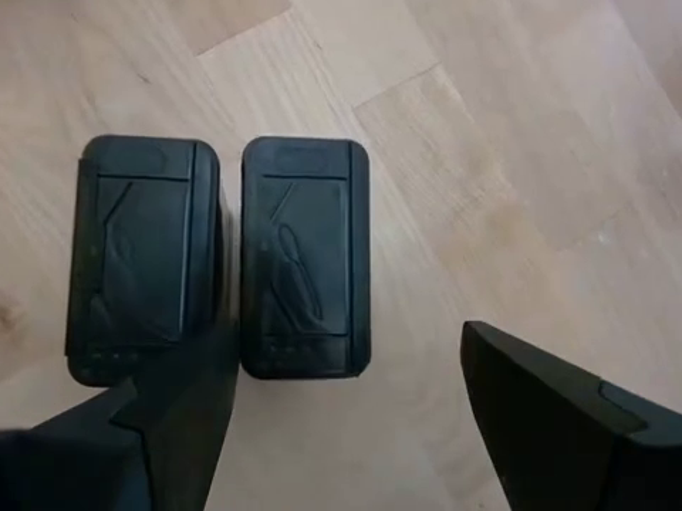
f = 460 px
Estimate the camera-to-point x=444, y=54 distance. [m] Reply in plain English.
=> The depth of point x=444, y=54 is 0.207 meters.
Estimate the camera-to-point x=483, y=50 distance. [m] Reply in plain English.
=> The depth of point x=483, y=50 is 0.211 meters.
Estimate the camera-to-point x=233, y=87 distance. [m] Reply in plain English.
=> The depth of point x=233, y=87 is 0.187 meters.
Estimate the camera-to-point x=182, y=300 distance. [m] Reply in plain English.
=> The depth of point x=182, y=300 is 0.099 meters.
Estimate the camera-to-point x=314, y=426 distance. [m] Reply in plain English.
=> The depth of point x=314, y=426 is 0.180 meters.
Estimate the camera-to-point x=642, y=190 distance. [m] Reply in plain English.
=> The depth of point x=642, y=190 is 0.219 meters.
